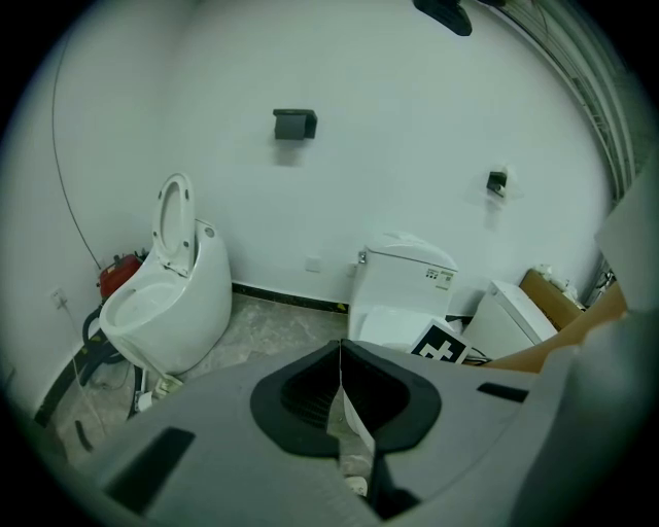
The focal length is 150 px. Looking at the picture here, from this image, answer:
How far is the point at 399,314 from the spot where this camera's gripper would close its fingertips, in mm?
428

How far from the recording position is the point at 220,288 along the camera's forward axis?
0.646 meters

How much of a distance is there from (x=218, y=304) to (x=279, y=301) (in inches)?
17.22

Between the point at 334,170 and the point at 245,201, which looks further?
the point at 245,201

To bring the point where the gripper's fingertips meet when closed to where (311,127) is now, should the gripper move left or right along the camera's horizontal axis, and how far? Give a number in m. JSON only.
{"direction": "left", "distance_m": 0.107}

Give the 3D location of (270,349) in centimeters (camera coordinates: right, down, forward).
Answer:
(-33.9, 45.9, 73.8)

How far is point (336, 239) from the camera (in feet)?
2.702

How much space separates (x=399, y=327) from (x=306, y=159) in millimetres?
790

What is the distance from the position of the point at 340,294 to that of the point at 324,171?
2.357 feet

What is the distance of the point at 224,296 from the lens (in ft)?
2.257

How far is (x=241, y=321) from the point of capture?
84.6 centimetres

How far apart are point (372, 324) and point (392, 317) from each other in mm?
82

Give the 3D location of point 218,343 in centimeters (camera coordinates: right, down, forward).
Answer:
(-62.7, 43.4, 68.2)

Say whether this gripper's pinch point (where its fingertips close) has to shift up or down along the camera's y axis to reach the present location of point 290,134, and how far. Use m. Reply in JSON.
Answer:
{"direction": "up", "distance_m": 0.593}

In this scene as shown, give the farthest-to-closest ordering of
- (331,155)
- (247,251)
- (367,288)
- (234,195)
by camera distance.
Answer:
1. (247,251)
2. (234,195)
3. (331,155)
4. (367,288)

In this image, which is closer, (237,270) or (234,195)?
(234,195)

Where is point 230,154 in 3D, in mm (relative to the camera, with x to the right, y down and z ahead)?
(-546, -578, 632)

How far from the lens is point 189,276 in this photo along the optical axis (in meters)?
0.465

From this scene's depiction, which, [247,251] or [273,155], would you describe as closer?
[273,155]

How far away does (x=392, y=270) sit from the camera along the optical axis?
540 mm

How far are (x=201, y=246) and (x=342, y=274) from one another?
0.722 metres

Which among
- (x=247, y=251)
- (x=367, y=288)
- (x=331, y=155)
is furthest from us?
(x=247, y=251)

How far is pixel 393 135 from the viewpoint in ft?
1.859

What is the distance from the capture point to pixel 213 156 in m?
0.631

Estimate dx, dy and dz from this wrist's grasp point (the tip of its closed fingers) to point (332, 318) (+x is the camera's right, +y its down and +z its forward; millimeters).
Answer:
(-18, 313, 898)

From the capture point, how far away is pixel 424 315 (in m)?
0.475

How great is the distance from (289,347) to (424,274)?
75.4 centimetres
